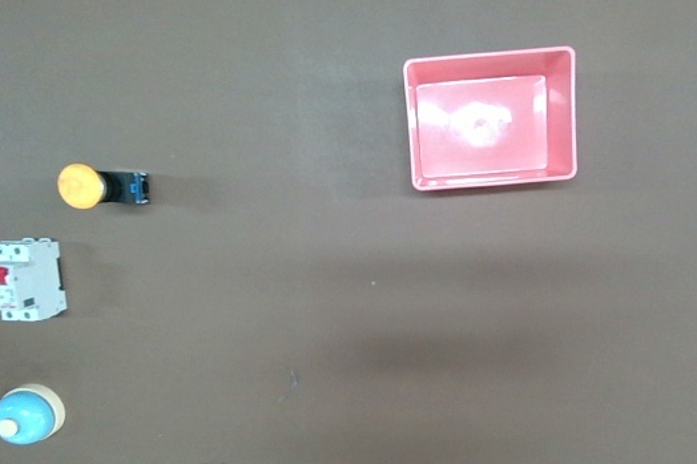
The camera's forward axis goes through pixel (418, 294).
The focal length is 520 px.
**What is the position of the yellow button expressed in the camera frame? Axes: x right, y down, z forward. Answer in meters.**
(-0.292, -0.092, 0.443)

